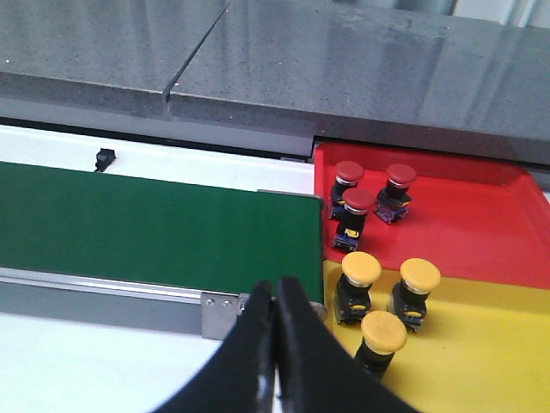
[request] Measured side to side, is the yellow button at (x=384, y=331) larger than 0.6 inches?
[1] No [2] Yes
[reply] 2
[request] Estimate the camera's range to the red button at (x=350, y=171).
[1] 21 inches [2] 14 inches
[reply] 1
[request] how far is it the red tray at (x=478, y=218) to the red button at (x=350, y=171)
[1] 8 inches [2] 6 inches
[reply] 1
